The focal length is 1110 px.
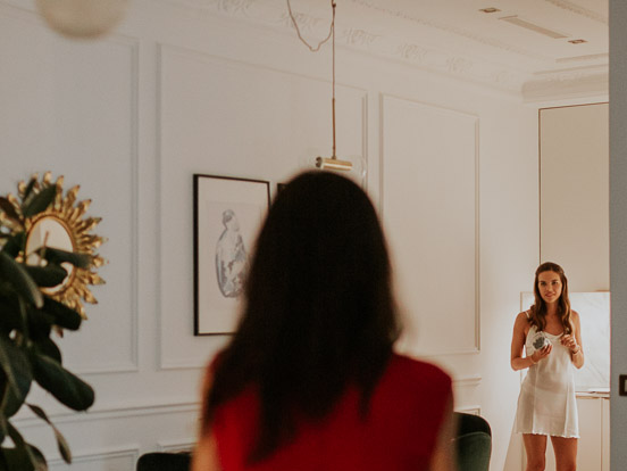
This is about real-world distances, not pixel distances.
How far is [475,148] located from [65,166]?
3.58 meters

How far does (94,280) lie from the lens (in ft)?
16.2

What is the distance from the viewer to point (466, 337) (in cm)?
751

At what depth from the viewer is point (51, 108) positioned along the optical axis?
483cm

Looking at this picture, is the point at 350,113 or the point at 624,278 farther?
the point at 350,113

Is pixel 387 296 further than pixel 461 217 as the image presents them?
No

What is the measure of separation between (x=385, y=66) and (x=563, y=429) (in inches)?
103

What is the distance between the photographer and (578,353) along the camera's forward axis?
7246 millimetres

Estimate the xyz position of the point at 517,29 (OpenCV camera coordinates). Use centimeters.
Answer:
(120, -121, 676)

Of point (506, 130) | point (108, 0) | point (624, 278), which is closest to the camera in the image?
point (108, 0)

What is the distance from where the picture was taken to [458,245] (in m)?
7.50

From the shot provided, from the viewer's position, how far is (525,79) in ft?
26.6

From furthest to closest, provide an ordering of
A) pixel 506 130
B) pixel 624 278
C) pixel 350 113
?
1. pixel 506 130
2. pixel 350 113
3. pixel 624 278

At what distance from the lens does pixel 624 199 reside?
455 centimetres

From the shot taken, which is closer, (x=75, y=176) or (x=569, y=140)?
(x=75, y=176)

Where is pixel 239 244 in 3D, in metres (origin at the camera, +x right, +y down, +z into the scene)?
(-0.39, 0.05, 5.81)

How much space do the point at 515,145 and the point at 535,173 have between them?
1.06ft

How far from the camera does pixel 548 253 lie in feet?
27.1

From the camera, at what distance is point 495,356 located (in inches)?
307

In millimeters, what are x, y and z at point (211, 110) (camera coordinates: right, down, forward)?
(-522, -634, 5691)

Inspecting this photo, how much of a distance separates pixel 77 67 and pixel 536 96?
13.6ft

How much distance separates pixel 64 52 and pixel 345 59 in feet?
7.04

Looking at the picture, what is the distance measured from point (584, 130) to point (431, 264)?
1.73 m
